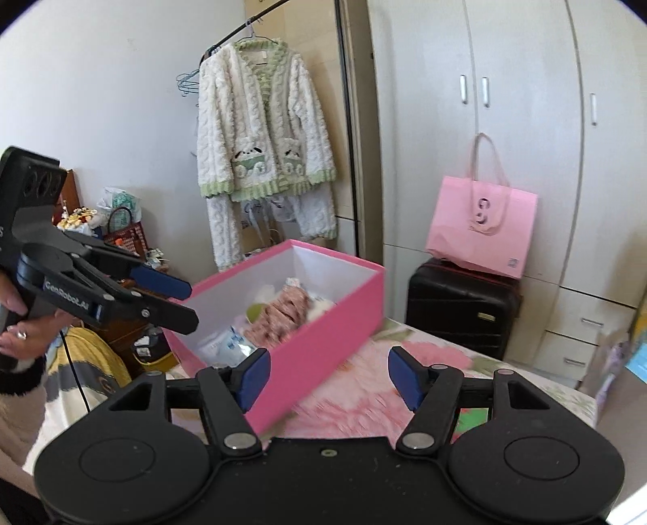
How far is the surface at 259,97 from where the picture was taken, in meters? 0.929 m.
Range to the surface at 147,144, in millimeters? 1209 mm.
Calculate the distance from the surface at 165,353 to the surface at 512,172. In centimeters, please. 144.4 cm.
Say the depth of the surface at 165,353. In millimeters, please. 1112 mm.
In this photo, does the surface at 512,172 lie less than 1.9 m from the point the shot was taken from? Yes.
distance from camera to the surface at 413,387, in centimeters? 10.5 cm.
